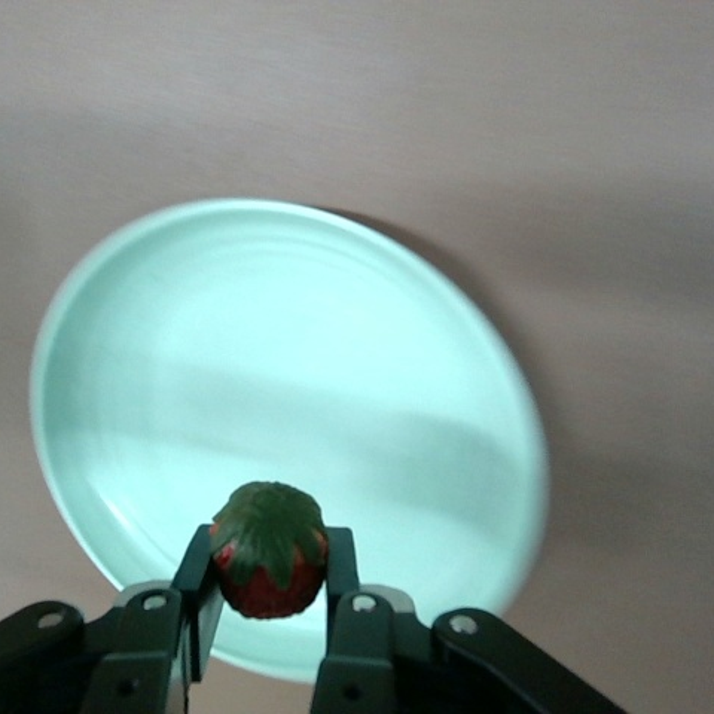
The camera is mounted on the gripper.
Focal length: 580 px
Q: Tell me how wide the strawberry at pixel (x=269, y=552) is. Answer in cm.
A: 2.8 centimetres
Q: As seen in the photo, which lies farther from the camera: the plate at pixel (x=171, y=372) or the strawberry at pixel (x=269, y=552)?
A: The plate
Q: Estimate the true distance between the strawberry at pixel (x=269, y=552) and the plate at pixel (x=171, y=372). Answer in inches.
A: 4.8 inches
